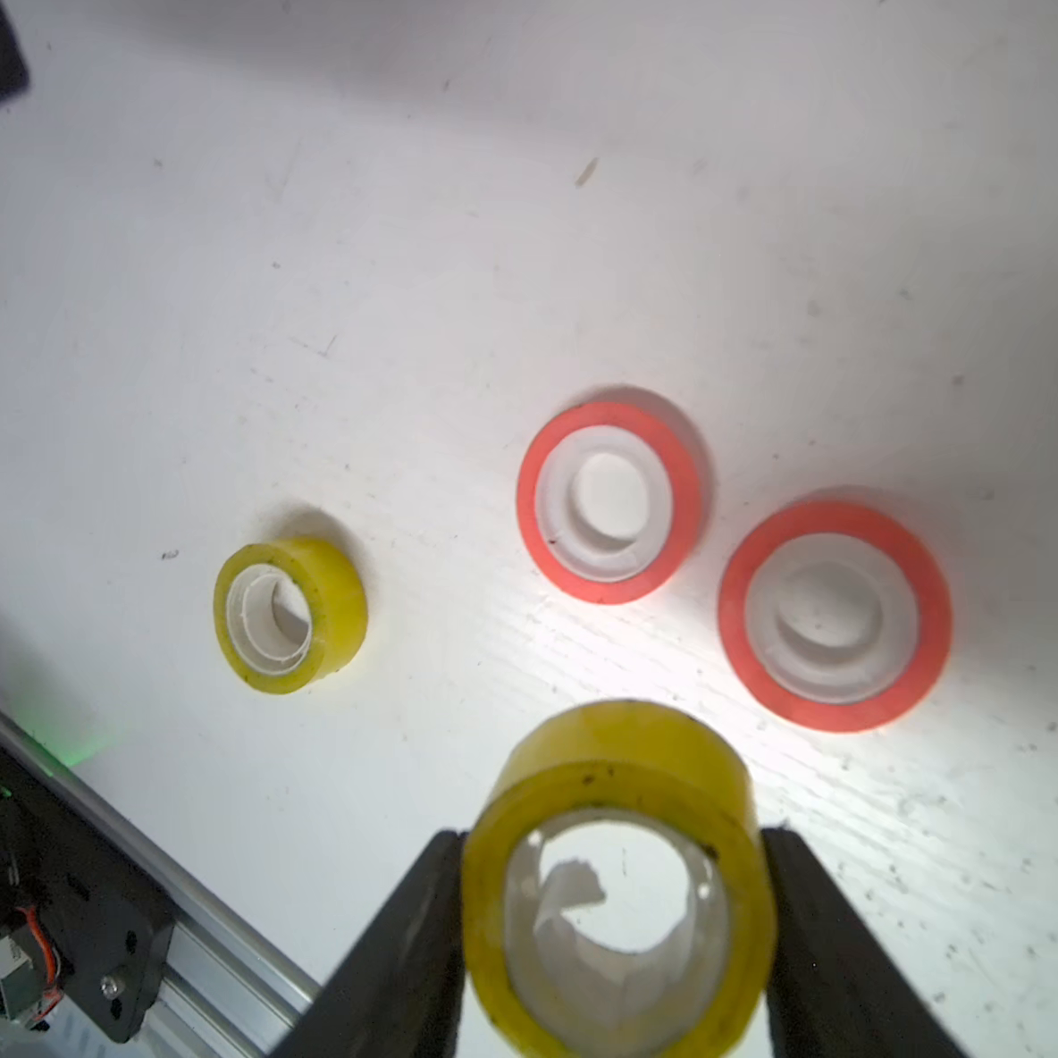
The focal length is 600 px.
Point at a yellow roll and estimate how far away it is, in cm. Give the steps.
Pixel: (628, 761)
Endpoints: (462, 879), (768, 879)
Size in pixels = 768 - 462 = 306 px
Actual size: about 3.8 cm
Depth = focal length * actual size / size in pixels = 600 * 3.8 / 306 = 7.5 cm
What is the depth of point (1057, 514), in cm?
13.4
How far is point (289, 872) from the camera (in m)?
0.23
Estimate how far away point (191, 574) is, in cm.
22.4
